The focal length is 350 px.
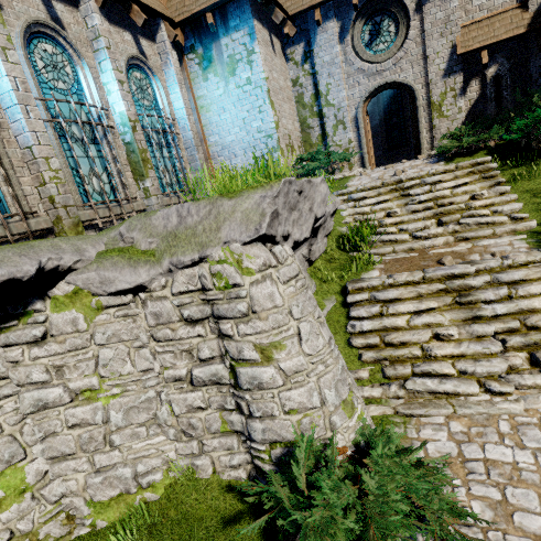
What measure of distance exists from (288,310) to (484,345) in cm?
386

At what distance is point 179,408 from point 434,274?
5.73m

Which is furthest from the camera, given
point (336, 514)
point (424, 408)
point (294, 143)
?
point (294, 143)

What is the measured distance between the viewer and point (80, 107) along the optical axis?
8.99m

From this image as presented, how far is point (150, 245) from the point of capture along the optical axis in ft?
17.7

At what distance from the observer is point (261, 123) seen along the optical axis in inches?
502

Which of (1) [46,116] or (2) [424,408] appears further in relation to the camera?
(1) [46,116]

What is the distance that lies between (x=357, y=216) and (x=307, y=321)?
6.59 m

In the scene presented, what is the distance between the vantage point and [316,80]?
14.6 meters

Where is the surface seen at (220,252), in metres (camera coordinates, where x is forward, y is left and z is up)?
(4.88, 0.68, 0.22)

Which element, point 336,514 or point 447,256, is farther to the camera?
point 447,256

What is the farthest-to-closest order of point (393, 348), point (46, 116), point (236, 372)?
point (46, 116), point (393, 348), point (236, 372)

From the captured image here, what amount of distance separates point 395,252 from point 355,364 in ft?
12.1

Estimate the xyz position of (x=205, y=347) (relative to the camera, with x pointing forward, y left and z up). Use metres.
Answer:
(5.02, 0.94, -1.14)

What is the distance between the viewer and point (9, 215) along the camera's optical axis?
665 cm

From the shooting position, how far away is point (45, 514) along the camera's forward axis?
4735 mm

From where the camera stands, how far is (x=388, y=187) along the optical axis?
10.9m

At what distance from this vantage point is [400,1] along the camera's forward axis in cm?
1307

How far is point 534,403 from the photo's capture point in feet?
17.3

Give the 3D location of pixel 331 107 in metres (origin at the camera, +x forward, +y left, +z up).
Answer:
(14.45, -2.37, 6.28)

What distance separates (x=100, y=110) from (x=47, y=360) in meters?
6.73

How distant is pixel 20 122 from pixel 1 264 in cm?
418

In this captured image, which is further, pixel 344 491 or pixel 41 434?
pixel 41 434
